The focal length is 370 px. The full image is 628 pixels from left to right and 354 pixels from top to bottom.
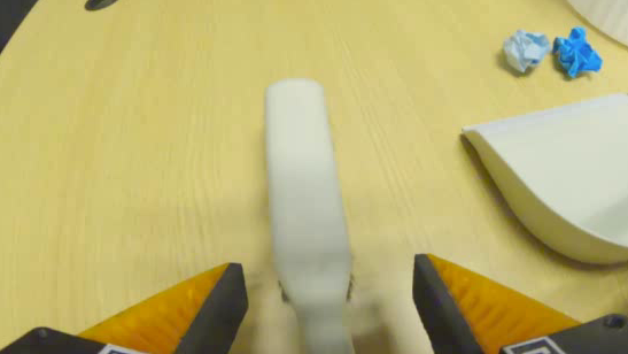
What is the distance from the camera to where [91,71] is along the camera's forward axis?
299 mm

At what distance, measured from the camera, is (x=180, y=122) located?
268 millimetres

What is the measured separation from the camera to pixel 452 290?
122 mm

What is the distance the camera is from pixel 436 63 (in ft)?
0.983

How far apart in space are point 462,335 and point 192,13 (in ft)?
1.285

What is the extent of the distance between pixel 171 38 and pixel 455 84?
0.277 metres

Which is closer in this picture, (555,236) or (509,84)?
(555,236)

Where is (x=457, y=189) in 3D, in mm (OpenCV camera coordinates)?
(99, 13, 240)

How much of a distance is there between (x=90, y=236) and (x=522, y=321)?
255mm

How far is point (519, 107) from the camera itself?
0.904 feet

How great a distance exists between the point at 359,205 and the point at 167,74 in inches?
8.28

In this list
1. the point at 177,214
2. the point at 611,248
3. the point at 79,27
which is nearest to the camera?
the point at 611,248

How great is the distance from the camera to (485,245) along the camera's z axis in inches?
8.62

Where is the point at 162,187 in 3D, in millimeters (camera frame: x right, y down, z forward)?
(-105, 13, 241)

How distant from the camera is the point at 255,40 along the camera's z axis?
1.032 ft

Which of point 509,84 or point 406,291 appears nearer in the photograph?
point 406,291

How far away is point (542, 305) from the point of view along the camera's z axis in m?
0.100
